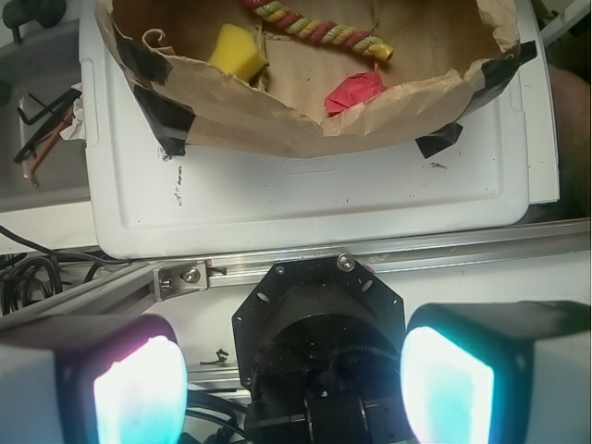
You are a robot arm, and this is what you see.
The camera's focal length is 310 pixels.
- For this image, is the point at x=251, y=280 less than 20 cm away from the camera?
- Nope.
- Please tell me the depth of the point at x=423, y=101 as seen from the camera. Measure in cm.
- ~15.9 cm.
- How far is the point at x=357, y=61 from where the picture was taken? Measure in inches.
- ~11.1 in.
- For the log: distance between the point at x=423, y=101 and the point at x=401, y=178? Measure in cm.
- ~13.2 cm.
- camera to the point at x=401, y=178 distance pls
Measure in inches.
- ~11.2 in.
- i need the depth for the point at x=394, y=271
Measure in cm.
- ~28.5 cm.
